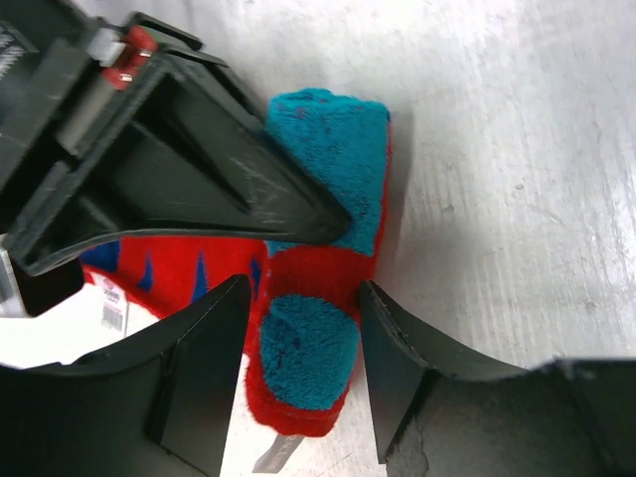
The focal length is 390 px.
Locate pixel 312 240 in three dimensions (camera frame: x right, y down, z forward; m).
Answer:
(-0.001, -0.001, 0.145)

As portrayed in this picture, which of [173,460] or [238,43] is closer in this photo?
[173,460]

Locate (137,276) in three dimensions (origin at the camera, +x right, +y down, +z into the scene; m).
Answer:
(-0.108, 0.020, 0.235)

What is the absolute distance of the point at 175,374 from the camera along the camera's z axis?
7.7 centimetres

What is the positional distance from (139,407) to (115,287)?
0.731 feet

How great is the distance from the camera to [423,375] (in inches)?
2.54

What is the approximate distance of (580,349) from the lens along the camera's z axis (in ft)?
0.46

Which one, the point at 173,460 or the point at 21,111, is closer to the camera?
the point at 173,460

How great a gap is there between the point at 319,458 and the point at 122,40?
19.8cm

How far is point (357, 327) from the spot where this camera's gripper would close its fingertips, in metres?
0.03

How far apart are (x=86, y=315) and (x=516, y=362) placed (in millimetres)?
272

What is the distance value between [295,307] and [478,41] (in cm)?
12.2

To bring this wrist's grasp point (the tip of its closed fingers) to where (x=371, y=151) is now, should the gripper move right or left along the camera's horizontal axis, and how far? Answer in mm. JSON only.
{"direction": "right", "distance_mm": 25}

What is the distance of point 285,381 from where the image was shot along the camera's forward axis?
0.15m

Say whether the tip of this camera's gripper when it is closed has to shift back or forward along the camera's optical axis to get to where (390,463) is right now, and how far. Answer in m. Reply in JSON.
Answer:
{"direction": "back", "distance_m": 0.059}

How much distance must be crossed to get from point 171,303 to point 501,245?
0.579 ft

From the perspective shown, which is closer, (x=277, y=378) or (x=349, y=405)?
(x=277, y=378)

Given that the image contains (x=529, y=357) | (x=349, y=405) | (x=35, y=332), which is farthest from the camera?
(x=35, y=332)

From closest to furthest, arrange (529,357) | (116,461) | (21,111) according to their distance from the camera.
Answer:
(116,461) → (21,111) → (529,357)

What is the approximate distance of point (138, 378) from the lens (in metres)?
0.06

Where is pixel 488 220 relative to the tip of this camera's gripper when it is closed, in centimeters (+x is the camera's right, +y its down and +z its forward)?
(7.2, -2.6, 0.2)

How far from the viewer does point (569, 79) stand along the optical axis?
13.5 cm

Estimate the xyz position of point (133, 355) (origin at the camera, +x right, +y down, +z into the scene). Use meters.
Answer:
(-0.036, 0.022, 0.076)

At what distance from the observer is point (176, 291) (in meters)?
0.22

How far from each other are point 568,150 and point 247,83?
0.15 m

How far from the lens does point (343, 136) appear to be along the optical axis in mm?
137

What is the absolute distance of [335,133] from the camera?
0.447ft
